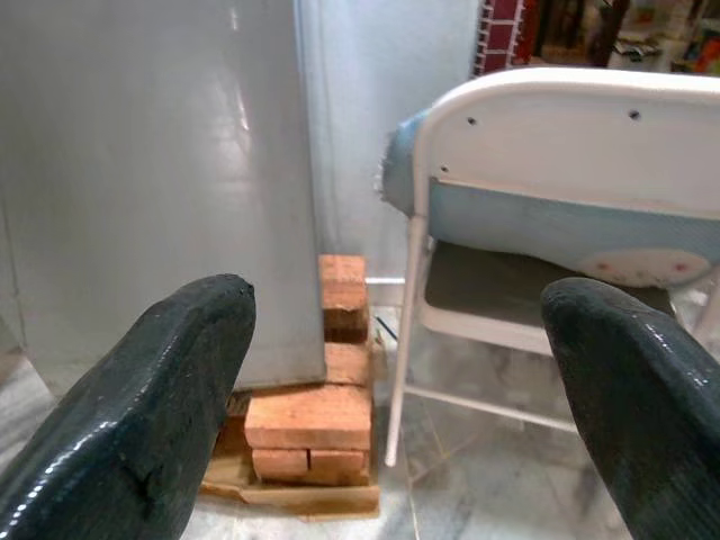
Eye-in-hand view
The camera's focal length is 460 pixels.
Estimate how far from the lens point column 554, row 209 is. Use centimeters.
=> 60.8 cm
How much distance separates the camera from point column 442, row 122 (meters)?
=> 0.499 m
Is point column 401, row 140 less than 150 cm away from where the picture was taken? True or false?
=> true
